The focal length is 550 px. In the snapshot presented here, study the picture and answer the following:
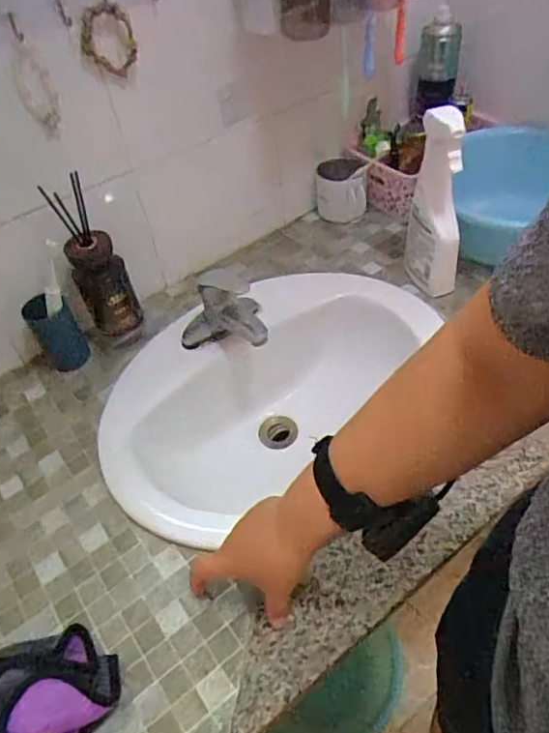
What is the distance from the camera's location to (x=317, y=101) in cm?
82.1

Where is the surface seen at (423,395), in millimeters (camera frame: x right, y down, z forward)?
(99, 19, 361)

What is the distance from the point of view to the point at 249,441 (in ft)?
2.637

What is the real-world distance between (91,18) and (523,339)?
1.940ft

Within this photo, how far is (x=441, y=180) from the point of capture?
69.0 centimetres

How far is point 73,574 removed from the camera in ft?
1.889

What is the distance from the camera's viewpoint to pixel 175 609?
53.9 cm

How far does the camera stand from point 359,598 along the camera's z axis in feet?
1.739

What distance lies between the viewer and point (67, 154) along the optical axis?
0.689 m

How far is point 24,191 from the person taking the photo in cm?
67.5

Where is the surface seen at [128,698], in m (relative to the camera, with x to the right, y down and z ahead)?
(-0.131, 0.298, 0.489)

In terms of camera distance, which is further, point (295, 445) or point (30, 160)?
point (295, 445)

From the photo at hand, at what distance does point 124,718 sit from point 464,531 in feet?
1.200

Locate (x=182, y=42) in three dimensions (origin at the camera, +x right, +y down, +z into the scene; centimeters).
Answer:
(-13.6, -47.8, 81.2)

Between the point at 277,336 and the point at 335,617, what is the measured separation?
0.408m

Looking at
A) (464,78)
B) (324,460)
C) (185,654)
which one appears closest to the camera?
(324,460)

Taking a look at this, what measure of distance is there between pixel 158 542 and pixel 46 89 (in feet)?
1.730

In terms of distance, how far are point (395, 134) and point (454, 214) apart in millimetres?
225

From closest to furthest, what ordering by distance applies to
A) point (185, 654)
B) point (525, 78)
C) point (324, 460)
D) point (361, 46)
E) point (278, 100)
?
point (324, 460) < point (185, 654) < point (361, 46) < point (278, 100) < point (525, 78)

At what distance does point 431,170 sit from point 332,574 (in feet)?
1.611

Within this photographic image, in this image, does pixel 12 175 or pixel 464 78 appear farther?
pixel 464 78

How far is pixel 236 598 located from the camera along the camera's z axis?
541 millimetres

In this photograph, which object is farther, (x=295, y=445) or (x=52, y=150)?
(x=295, y=445)
